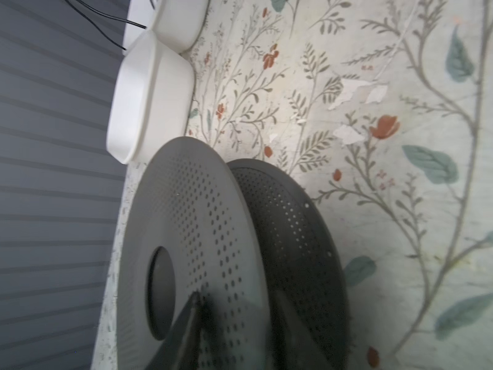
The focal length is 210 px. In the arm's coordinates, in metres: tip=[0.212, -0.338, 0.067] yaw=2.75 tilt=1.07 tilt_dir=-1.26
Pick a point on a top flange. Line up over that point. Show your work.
Top flange: pixel (197, 198)
Spot straight below the gripper: (235, 305)
Gap right in the image ≈ -0.021 m
Gap up in the image ≈ 0.048 m
Image right, in the arm's axes = (cos(yaw), sin(yaw)) = (cos(2.75), sin(2.75)) = (-0.924, 0.382)
Image up, in the arm's axes = (-sin(yaw), cos(yaw)) = (-0.382, -0.924)
Move = gap right × image right + gap up × image up = -0.021 × (-0.924, 0.382) + 0.048 × (-0.382, -0.924) = (0.001, -0.052) m
Goal = tip + move = (0.212, -0.338) + (0.001, -0.052) = (0.213, -0.390) m
Length of the move = √(0.001² + (-0.052)²) = 0.052 m
Lined up already (within 0.02 m)? 0.052 ≥ 0.02, so no
